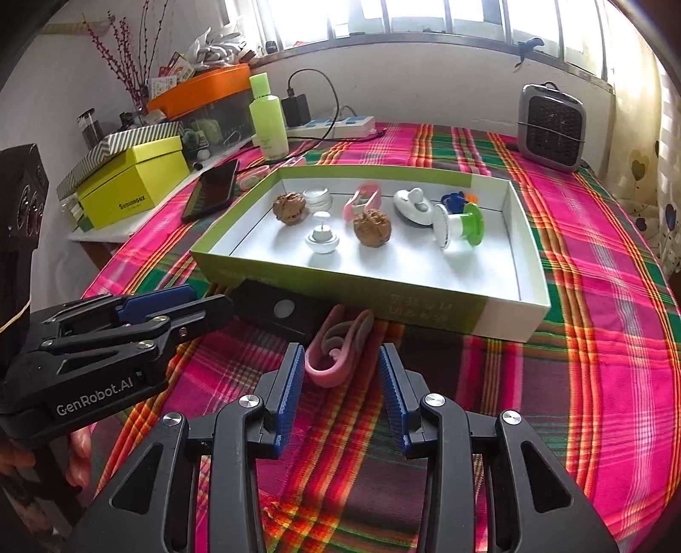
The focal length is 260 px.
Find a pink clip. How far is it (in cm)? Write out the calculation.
Position in the image: (336, 346)
Endpoints: (315, 336), (360, 354)
Size in pixels = sqrt((360 - 315)^2 + (354 - 336)^2) = 48 px
Physical size ≈ 2.6 cm
Distance from the camera = focal length * physical size / size in pixels = 260 * 2.6 / 48 = 14.1 cm
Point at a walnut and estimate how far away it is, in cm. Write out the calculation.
Position in the image: (372, 225)
Endpoints: (364, 210), (381, 245)
Size in pixels = sqrt((381 - 364)^2 + (245 - 210)^2) = 39 px
Physical size ≈ 2.9 cm
Distance from the camera = focal length * physical size / size in pixels = 260 * 2.9 / 39 = 19.3 cm
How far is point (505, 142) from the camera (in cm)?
36.0
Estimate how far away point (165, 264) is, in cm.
24.4
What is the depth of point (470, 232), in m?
0.171
